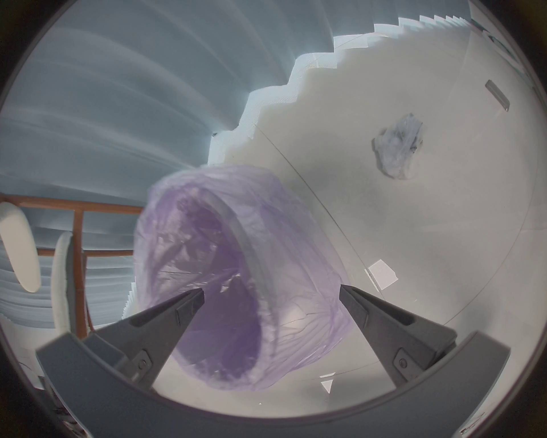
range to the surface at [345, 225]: 283 millimetres.
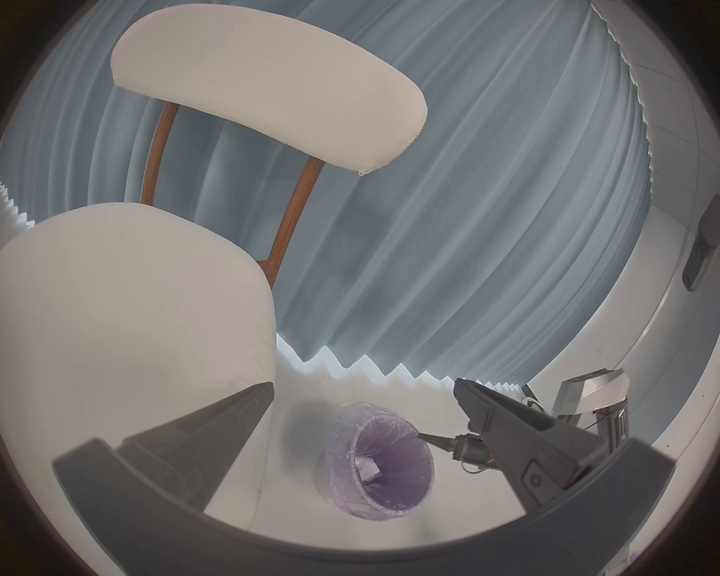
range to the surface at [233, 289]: 203 millimetres.
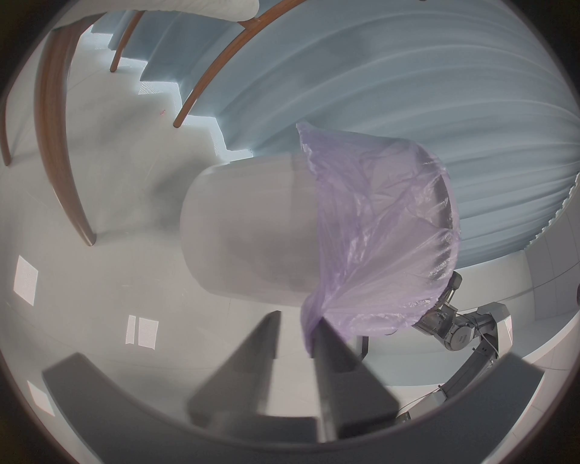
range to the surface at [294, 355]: 661 millimetres.
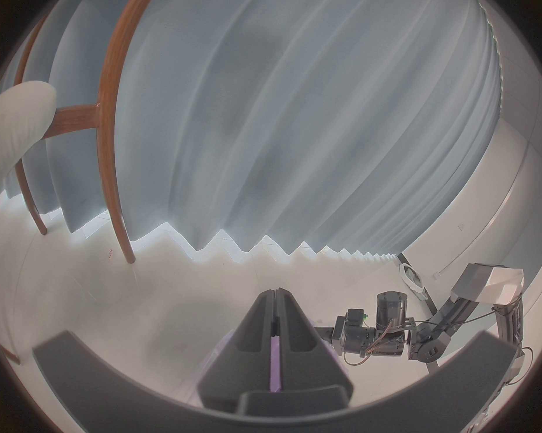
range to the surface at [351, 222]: 642 millimetres.
